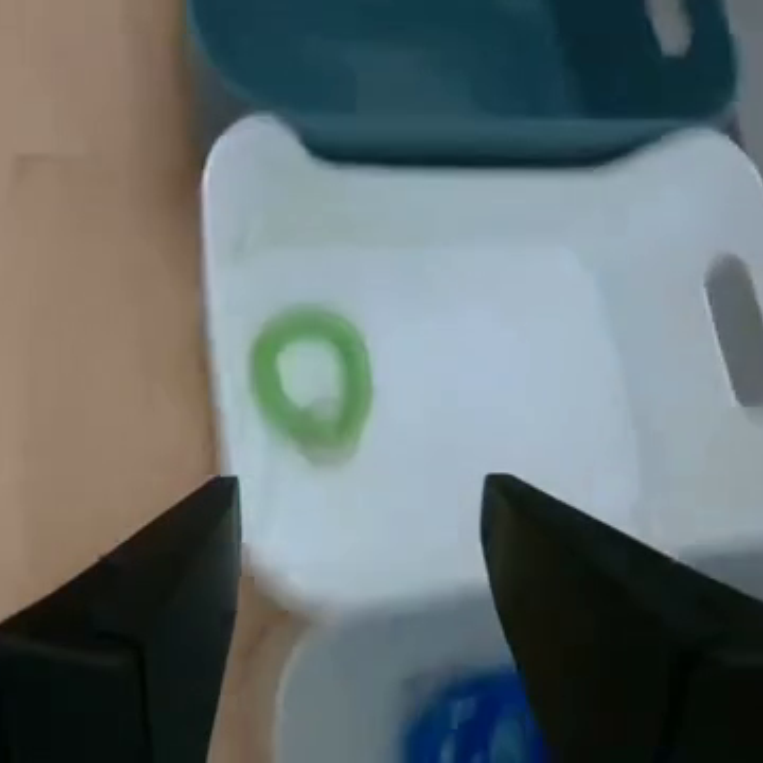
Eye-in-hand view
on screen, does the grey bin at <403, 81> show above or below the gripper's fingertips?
above
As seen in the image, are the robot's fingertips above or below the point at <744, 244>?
below
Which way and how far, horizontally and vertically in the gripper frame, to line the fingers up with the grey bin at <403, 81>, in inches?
right: 1.5 inches, then up: 3.0 inches
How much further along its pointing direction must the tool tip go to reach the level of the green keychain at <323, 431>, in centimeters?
13.7 centimeters
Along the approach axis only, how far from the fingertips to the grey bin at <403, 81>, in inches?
9.4 inches
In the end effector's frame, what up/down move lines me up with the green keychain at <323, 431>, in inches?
down: 2.0 inches
